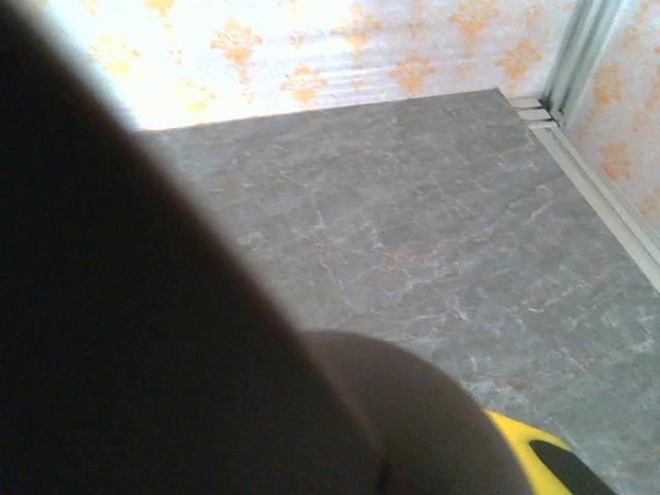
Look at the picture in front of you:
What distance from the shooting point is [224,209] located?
1.409 feet

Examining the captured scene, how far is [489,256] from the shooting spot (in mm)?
370

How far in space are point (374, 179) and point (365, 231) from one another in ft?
0.253

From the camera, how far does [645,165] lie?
17.53 inches

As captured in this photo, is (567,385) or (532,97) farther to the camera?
(532,97)

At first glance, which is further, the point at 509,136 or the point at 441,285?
the point at 509,136

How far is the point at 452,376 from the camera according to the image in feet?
0.983

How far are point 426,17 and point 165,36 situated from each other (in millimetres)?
304

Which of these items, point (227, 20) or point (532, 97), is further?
point (532, 97)

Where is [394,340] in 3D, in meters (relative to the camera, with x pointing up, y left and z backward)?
(-0.077, -0.048, -0.322)

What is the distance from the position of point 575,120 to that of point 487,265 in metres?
0.321

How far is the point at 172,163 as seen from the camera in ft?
1.595

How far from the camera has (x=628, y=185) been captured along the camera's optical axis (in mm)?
468

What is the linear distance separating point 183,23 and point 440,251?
1.237 ft

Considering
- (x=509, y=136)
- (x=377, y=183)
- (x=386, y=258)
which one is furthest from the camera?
(x=509, y=136)

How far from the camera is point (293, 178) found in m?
0.455

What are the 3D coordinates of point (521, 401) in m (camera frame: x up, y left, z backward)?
(-0.113, -0.134, -0.286)

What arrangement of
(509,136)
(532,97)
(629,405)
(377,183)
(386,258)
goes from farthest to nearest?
1. (532,97)
2. (509,136)
3. (377,183)
4. (386,258)
5. (629,405)

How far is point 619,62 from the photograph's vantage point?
46.3 centimetres

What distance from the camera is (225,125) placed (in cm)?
53.1

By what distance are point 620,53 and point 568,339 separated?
1.179ft

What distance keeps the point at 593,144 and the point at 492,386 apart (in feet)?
1.284

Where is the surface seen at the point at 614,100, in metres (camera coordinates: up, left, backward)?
(0.172, -0.335, -0.477)
